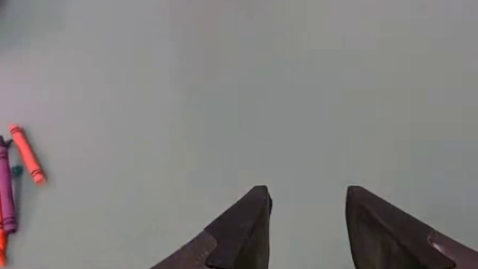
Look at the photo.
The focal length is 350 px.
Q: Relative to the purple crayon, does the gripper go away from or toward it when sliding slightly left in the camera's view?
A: toward
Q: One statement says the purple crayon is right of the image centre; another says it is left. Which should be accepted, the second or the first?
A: the second
